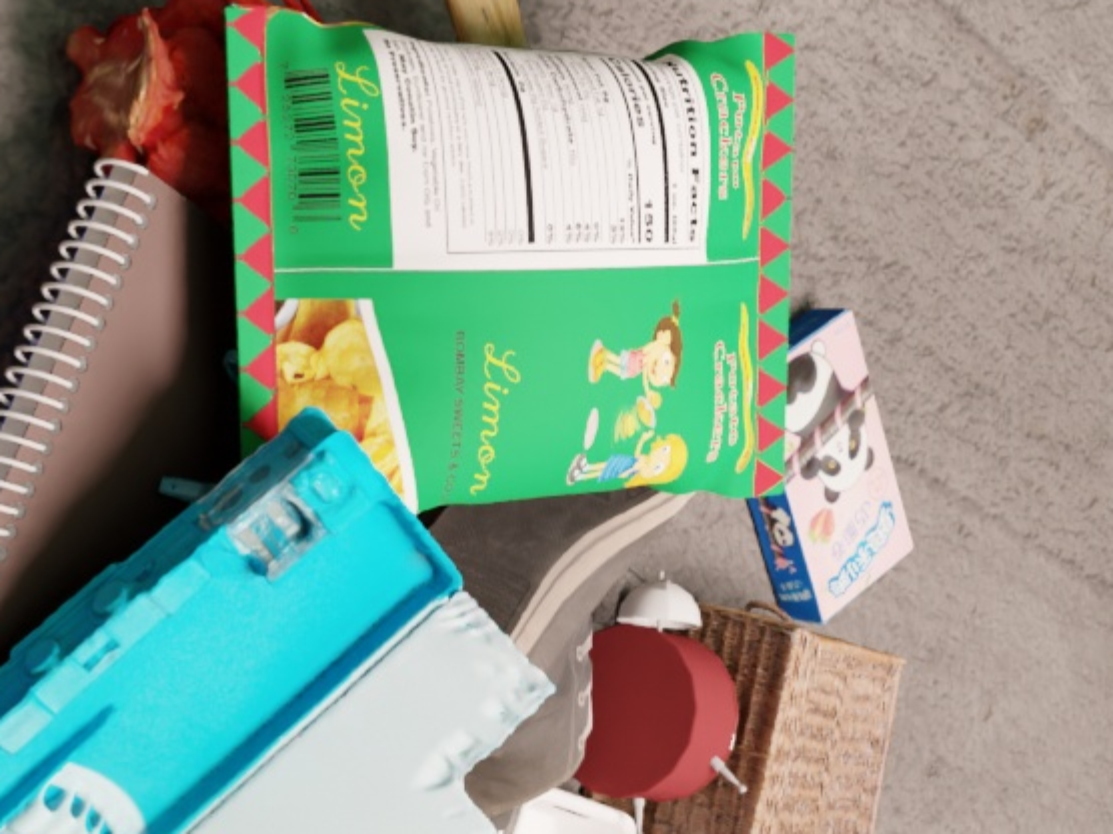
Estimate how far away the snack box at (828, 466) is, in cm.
101.3
